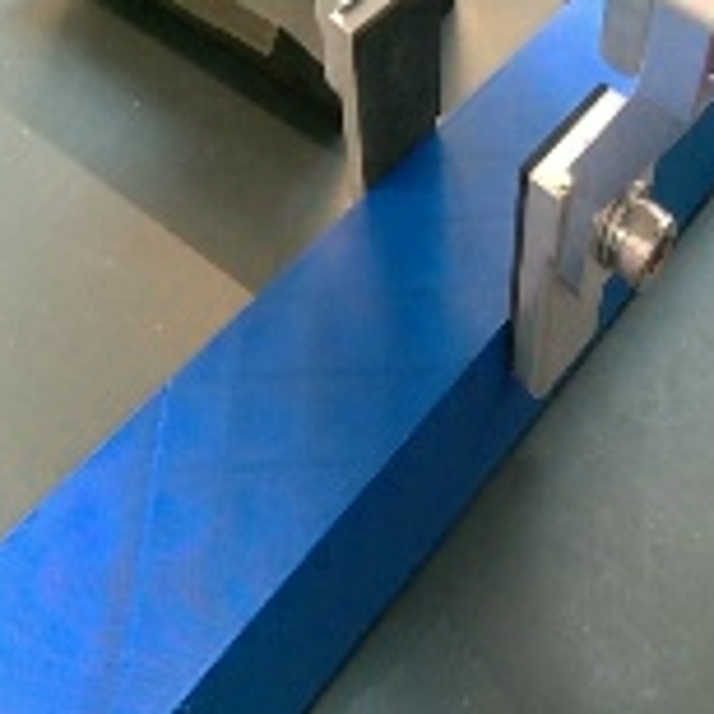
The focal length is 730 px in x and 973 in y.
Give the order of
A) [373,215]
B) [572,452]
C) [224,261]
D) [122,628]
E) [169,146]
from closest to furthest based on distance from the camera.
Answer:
[122,628]
[373,215]
[572,452]
[224,261]
[169,146]

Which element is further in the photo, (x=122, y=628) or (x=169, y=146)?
(x=169, y=146)

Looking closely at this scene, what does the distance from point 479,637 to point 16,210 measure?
155 millimetres

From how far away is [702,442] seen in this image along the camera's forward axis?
0.160m

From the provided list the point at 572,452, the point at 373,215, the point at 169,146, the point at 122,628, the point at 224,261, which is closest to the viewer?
the point at 122,628

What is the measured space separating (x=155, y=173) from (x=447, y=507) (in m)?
0.122

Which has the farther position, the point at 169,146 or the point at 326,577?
the point at 169,146

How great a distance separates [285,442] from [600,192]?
0.058 meters

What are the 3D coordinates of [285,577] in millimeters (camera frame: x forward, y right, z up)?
(108, -11, -25)

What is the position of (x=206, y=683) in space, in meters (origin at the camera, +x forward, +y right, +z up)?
(0.103, -0.021, -0.035)

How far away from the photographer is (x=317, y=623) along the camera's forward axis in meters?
0.120

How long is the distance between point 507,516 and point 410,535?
0.031m

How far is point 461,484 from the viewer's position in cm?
14.0

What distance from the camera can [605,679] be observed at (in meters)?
0.136

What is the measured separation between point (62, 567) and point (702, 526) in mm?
125

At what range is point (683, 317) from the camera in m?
0.177

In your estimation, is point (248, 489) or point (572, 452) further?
point (572, 452)

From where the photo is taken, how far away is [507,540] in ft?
0.500

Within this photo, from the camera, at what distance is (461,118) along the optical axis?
0.501 feet

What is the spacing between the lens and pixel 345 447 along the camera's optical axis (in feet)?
0.384

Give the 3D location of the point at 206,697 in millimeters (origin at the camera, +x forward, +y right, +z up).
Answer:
(105, -22, -37)

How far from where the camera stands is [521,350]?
127 mm

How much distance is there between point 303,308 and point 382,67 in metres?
0.036
